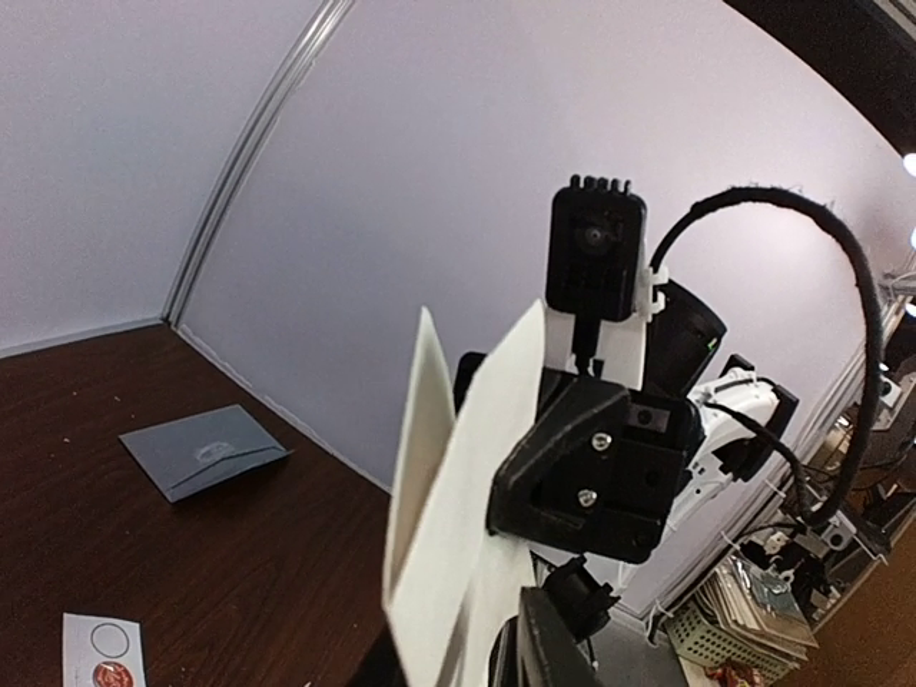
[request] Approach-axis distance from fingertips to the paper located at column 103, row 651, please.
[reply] 6.9 centimetres
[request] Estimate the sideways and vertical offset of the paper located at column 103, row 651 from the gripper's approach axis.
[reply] Left: 28.5 centimetres / down: 22.3 centimetres
